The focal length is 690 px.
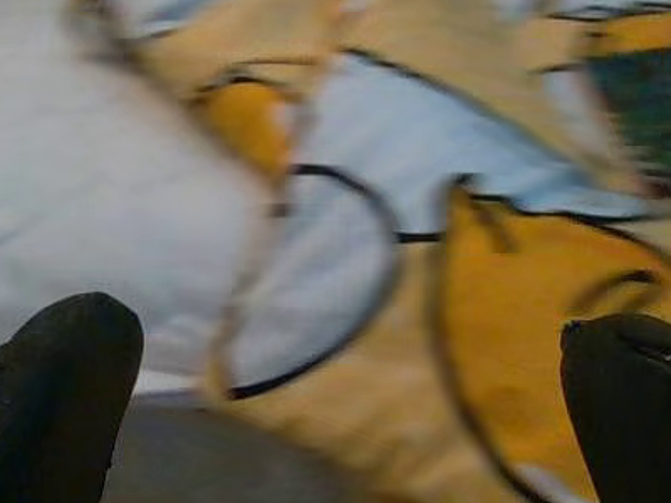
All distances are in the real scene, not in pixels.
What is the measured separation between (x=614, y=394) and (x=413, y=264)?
8.48 inches

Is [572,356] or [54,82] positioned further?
[54,82]

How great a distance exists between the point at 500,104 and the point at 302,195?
112mm

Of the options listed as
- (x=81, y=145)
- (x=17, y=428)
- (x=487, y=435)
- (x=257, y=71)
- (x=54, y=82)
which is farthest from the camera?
(x=54, y=82)

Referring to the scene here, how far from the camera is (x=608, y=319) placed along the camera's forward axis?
96 millimetres

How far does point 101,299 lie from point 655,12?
0.49 metres

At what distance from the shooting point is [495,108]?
35.4cm

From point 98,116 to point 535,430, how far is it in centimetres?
38.8

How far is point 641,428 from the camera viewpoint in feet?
0.27

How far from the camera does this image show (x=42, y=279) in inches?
16.85

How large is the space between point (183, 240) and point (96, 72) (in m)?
0.23

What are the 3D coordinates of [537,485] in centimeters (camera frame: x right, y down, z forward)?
(7.7, 9.0, 26.1)

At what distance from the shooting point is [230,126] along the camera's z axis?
421 mm

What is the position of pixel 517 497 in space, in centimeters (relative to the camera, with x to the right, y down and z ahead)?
(7.0, 9.5, 26.3)

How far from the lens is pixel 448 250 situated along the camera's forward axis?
0.30 m

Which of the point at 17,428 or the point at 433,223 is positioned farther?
the point at 433,223

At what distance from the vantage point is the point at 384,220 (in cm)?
31.6

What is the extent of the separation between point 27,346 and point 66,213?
15.53 inches

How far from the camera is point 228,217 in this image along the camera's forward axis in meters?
0.40

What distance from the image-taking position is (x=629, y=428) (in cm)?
8.5

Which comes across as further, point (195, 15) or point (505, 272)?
point (195, 15)

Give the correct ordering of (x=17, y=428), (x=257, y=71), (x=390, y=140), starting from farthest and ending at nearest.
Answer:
(x=257, y=71)
(x=390, y=140)
(x=17, y=428)

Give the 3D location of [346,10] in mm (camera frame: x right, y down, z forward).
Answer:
(6, -149, 431)
